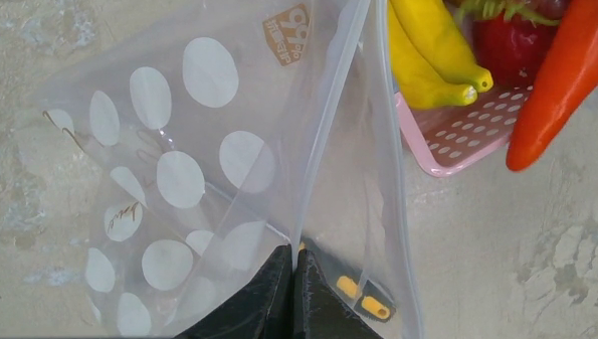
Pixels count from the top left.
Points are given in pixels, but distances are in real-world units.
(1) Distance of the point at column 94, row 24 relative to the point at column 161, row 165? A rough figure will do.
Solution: About 4 in.
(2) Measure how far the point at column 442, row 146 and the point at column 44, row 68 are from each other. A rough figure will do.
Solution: About 11 in.
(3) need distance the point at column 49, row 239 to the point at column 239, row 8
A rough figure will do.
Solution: About 9 in.
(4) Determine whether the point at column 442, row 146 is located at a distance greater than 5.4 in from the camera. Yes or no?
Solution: Yes.
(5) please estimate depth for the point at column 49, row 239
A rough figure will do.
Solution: About 13 in.
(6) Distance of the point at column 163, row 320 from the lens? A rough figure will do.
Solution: About 13 in.
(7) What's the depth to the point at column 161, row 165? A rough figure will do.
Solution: About 13 in.
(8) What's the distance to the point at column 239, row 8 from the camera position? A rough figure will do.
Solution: About 12 in.
